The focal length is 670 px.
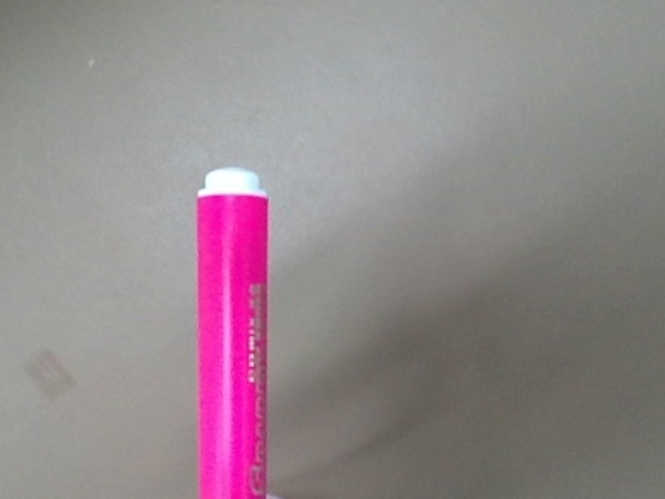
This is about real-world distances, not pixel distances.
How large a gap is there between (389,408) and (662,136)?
212 mm

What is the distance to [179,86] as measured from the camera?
0.382 metres

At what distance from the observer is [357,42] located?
0.378 m

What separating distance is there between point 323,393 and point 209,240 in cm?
27.4

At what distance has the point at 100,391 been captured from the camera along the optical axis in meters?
0.400

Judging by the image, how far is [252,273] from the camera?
139 mm

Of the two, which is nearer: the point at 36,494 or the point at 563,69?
the point at 563,69

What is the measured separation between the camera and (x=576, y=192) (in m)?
0.384

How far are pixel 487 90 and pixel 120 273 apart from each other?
0.769ft

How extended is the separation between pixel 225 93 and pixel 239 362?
0.271m

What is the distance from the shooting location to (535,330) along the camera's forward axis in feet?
1.283

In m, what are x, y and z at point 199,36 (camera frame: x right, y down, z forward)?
(-0.075, -0.119, 0.379)

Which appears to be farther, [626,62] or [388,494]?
[388,494]

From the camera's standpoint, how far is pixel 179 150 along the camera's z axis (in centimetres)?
38.5

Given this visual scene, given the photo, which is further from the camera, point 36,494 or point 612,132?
point 36,494

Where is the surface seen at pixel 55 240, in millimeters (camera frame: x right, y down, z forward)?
(-168, -5, 391)

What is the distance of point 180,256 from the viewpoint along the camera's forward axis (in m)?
0.391

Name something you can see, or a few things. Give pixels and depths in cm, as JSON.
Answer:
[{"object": "marker", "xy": [232, 372], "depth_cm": 13.8}]
